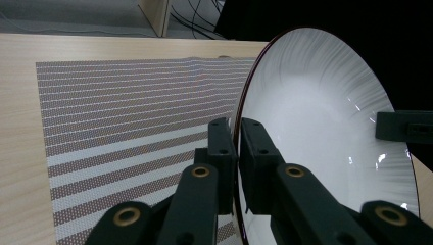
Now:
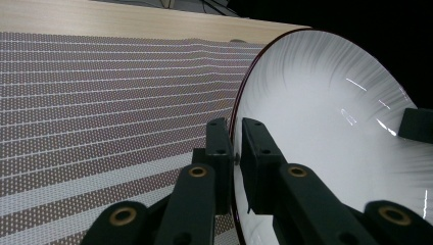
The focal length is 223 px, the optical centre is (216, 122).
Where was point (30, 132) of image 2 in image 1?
[103, 115]
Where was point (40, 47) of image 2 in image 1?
[96, 68]
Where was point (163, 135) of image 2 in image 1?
[180, 116]
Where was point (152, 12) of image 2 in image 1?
[161, 41]
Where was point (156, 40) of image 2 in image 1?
[167, 60]
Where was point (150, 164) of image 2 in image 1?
[175, 132]
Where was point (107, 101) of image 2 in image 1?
[143, 98]
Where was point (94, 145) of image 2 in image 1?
[140, 122]
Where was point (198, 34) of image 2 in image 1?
[195, 54]
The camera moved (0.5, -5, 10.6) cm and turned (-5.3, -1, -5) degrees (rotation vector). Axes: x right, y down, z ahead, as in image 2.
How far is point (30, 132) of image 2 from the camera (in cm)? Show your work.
Match in image 1: (103, 115)
Lens distortion: small
With the camera's turn undone = (103, 115) rotated by (5.3, 1, 5) degrees = (109, 85)
Disparity in x = 109 − 30 = 79 px
Pixels from centre = 109 − 216 = -107 px
Depth = (focal length × move right − pixels from centre × move ahead) / disparity = (223 × 0.5 − (-107) × 10.6) / 79 = (111.5 − (-1134.2)) / 79 = 1245.7 / 79 = 15.8 cm
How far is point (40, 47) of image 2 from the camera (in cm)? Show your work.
Match in image 1: (96, 68)
Lens distortion: small
With the camera's turn undone = (96, 68) rotated by (5.3, 1, 5) degrees = (104, 36)
Disparity in x = 104 − 40 = 64 px
Pixels from centre = 104 − 216 = -112 px
Depth = (focal length × move right − pixels from centre × move ahead) / disparity = (223 × 0.5 − (-112) × 10.6) / 64 = (111.5 − (-1187.2)) / 64 = 1298.7 / 64 = 20.3 cm
